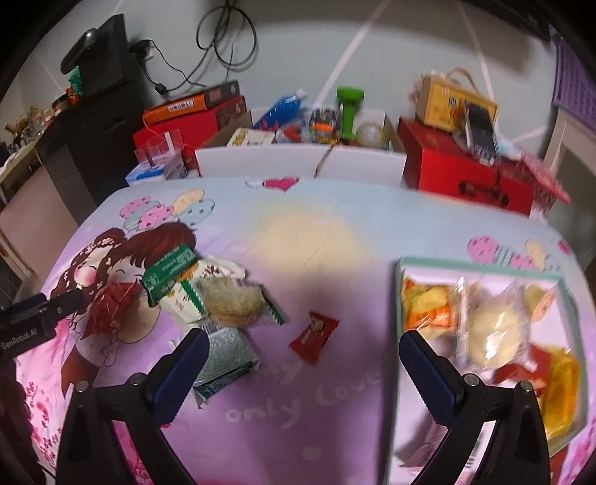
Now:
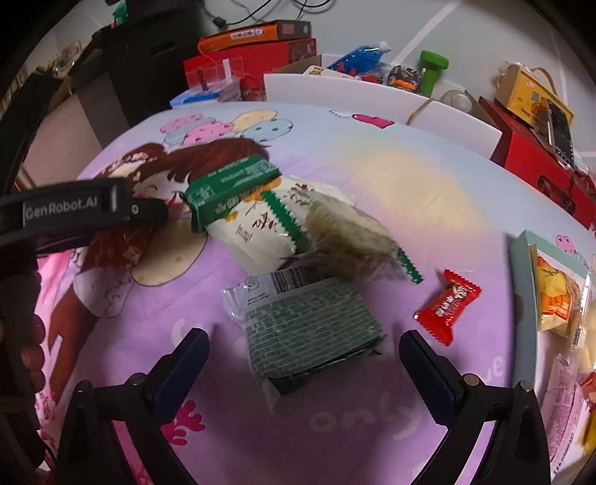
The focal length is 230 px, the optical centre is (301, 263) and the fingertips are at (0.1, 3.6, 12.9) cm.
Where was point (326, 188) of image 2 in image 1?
[227, 264]
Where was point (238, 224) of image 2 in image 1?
[176, 298]
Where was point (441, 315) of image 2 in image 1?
[304, 343]
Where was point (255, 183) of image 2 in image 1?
[183, 269]
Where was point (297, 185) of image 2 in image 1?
[208, 266]
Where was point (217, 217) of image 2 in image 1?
[163, 295]
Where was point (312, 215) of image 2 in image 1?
[206, 295]
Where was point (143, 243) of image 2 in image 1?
[121, 315]
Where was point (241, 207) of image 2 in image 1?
[176, 287]
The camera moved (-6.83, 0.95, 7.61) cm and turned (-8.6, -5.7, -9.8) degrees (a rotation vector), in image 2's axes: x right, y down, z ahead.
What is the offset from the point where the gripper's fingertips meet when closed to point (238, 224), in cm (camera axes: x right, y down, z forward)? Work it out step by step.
Same point in image 1: (176, 298)
Lens distortion: too large to triangulate
Estimated depth ≈ 14.6 cm
Right of the camera ≈ -4.1 cm
Down from the camera ≈ -2.6 cm
Offset = (right, down, depth) - fingertips = (-4.1, -2.6, 14.6) - (0.1, 3.6, 12.9) = (-4.2, -6.2, 1.7) cm
Is that point where the fingertips would close? no
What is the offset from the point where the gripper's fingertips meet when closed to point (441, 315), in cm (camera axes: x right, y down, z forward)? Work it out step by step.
Same point in image 1: (304, 343)
Lens distortion: too large to triangulate
Estimated depth ≈ 11.2 cm
Right of the camera ≈ 8.0 cm
Down from the camera ≈ 3.0 cm
Offset = (right, down, depth) - fingertips = (8.0, 3.0, 11.2) - (0.1, 3.6, 12.9) = (7.9, -0.6, -1.7) cm
Is that point where the fingertips would close? no
